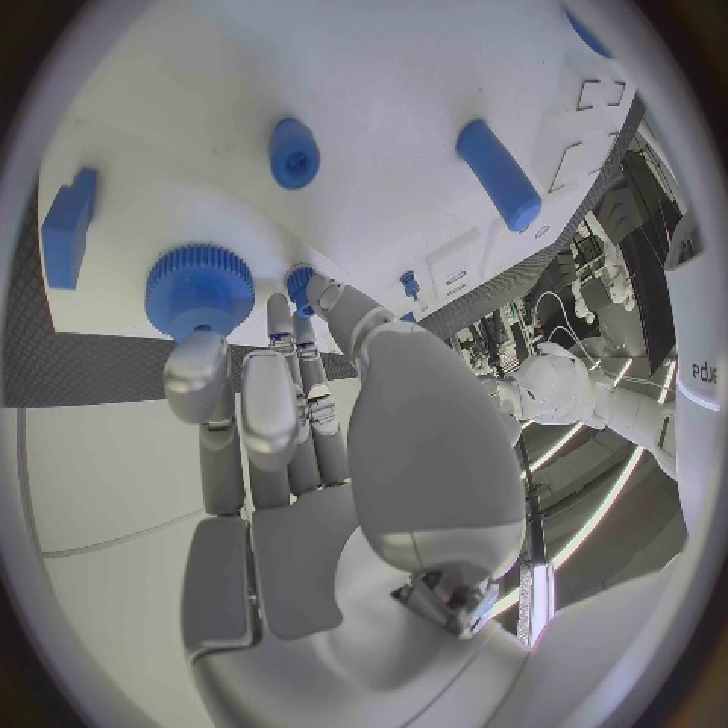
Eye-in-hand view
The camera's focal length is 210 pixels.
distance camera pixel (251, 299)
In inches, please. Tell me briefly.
The depth is 4.1 inches.
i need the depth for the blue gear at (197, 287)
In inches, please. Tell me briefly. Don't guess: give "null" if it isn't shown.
Estimated at 3.0 inches.
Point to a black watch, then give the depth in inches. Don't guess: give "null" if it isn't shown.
null
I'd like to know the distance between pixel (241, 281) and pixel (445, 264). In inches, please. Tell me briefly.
Roughly 6.7 inches.
